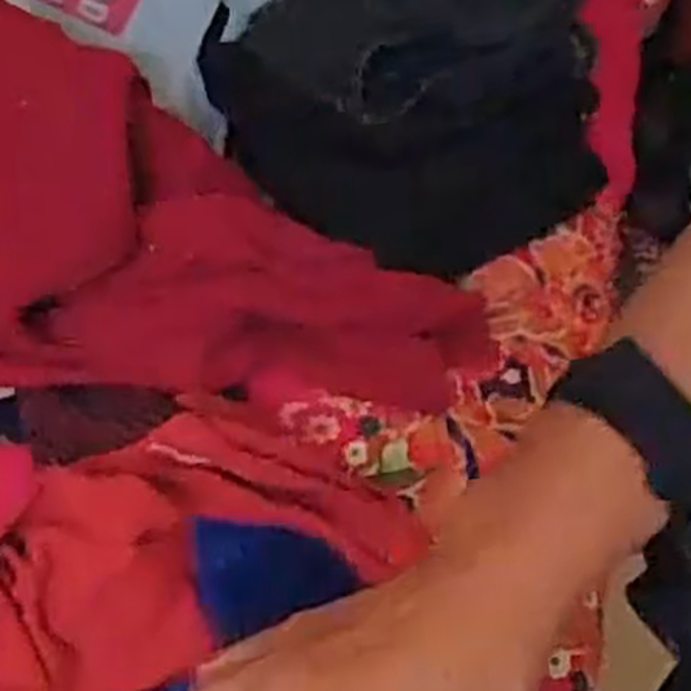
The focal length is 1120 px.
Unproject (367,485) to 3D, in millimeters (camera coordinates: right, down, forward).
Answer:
(15, 95, 760)

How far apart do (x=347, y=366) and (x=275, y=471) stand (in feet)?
0.36

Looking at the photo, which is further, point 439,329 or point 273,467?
point 439,329

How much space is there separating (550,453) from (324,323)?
429 mm

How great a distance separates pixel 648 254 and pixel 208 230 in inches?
28.00

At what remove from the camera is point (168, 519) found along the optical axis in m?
0.70

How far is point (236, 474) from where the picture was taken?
730mm

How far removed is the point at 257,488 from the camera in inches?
28.71

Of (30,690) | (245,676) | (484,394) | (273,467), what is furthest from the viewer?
(484,394)

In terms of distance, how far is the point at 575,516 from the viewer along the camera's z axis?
0.37 meters

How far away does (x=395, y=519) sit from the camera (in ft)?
2.43

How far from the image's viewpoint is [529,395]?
0.82m

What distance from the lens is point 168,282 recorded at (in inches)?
31.00

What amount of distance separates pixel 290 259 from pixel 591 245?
0.26 m

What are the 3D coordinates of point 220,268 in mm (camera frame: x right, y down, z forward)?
(-89, -55, 795)

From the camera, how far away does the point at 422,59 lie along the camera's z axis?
826 mm

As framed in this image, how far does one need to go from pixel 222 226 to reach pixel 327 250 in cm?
7.8

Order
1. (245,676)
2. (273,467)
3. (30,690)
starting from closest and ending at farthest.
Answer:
(245,676)
(30,690)
(273,467)

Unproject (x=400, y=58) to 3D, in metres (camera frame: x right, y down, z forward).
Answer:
(0.040, -0.209, 0.818)

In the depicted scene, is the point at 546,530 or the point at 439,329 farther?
the point at 439,329

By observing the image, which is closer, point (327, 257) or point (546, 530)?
point (546, 530)

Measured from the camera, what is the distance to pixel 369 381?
0.81 m

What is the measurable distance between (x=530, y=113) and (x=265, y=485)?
387 mm
